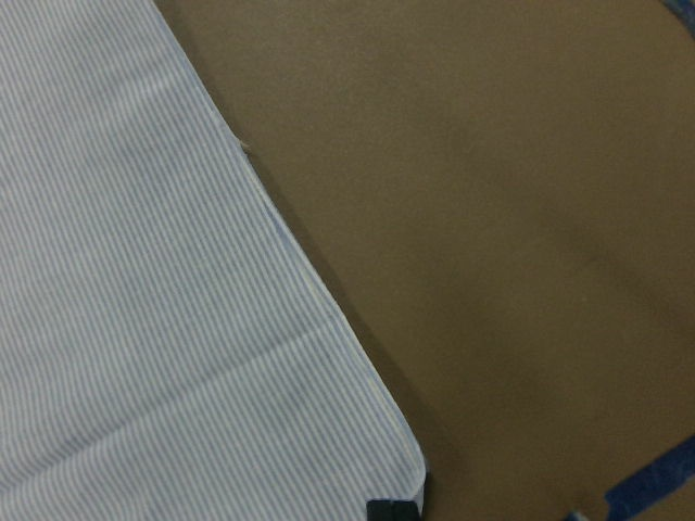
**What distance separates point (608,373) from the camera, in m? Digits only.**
0.159

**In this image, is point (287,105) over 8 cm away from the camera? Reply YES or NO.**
YES.

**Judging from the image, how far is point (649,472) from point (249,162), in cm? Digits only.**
16.9

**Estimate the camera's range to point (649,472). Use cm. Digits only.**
15.3

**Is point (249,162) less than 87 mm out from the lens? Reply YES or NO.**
NO.

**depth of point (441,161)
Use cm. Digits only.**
17.9

